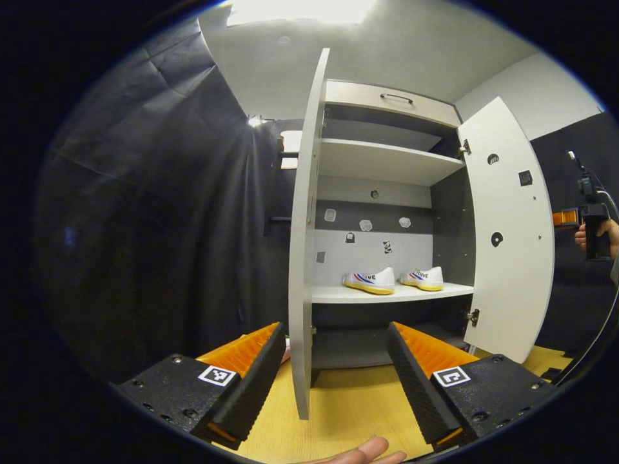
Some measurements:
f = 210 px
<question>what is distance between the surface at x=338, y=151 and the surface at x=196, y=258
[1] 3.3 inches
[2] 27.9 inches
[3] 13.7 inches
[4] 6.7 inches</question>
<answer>2</answer>
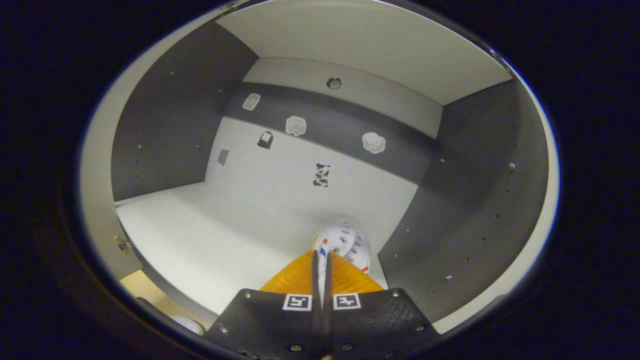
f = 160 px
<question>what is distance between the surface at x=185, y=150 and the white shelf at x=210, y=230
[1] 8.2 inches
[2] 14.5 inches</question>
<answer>1</answer>
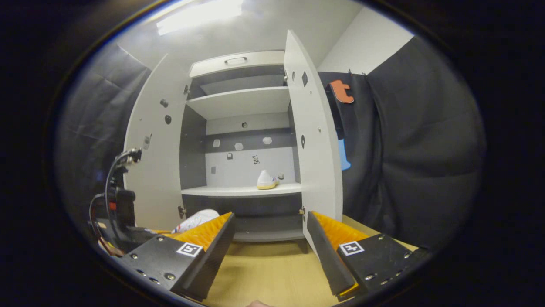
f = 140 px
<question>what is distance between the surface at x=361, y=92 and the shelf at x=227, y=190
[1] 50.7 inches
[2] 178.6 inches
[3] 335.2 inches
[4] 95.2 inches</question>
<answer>1</answer>
